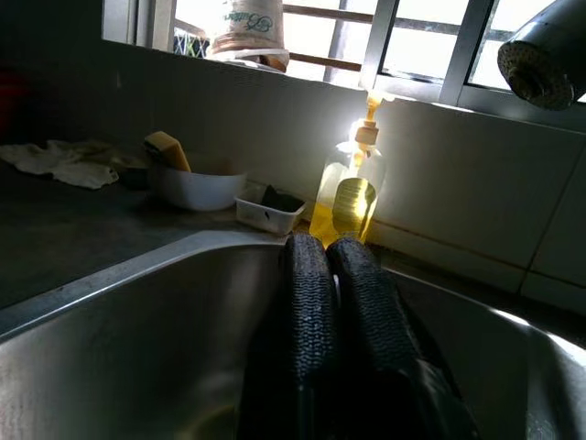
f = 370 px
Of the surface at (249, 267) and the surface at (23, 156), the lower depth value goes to the surface at (249, 267).
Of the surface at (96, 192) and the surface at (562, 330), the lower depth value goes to the surface at (562, 330).
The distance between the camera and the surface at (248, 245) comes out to 412 mm.
